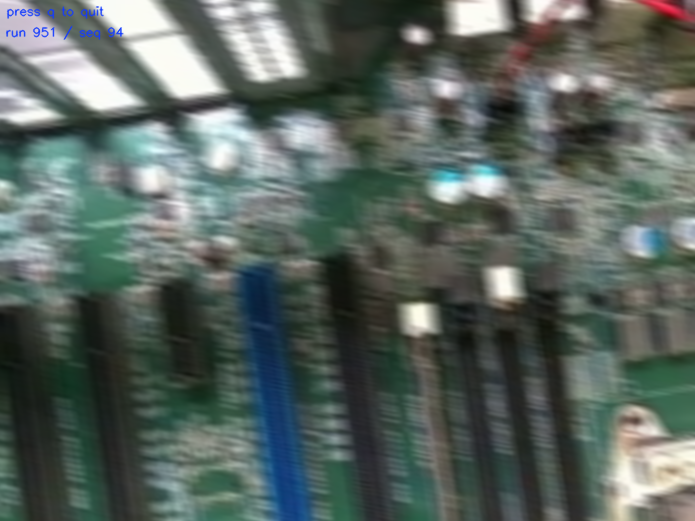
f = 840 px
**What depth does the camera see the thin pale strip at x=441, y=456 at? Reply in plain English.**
The thin pale strip at x=441, y=456 lies at roughly 8.1 inches from the camera.

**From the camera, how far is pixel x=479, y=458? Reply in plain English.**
Pixel x=479, y=458 is at a depth of 8.0 inches.

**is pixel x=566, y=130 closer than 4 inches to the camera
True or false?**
False.

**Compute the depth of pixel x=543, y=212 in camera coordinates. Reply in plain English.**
Pixel x=543, y=212 appears at a camera distance of 8.3 inches.

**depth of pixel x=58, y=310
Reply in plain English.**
Pixel x=58, y=310 lies at roughly 8.6 inches from the camera.

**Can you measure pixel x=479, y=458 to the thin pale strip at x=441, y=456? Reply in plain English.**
In the real scene, pixel x=479, y=458 and the thin pale strip at x=441, y=456 are separated by 0.4 inches, point to point.

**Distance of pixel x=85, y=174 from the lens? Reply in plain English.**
The depth of pixel x=85, y=174 is 8.8 inches.

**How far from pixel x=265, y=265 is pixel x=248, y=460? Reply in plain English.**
The direct distance between pixel x=248, y=460 and pixel x=265, y=265 works out to 2.0 inches.

